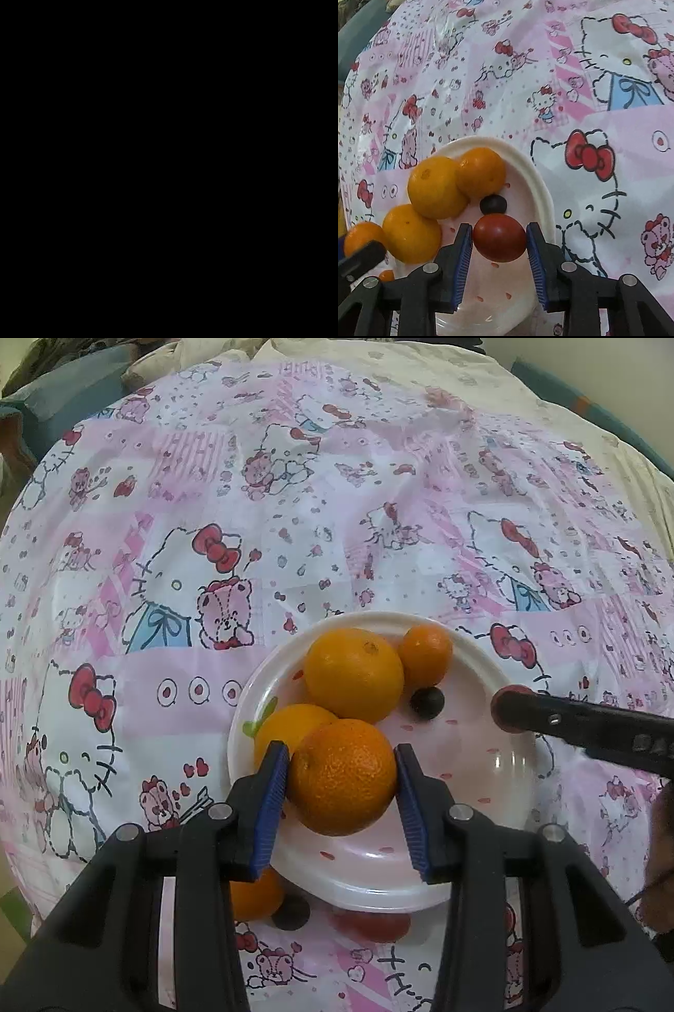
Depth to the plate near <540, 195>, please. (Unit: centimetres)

Approximately 14.7 cm.

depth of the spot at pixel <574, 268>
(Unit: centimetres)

Looks like 7.4 cm.

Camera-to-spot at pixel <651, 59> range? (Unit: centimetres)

Somewhere near 13.5 cm.

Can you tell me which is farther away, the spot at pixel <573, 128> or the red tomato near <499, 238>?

The spot at pixel <573, 128> is more distant.

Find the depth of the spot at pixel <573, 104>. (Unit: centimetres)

I'd say 16.7 cm.

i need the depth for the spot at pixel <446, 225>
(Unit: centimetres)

20.9 cm or so.

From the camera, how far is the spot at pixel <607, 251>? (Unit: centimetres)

12.3 cm.

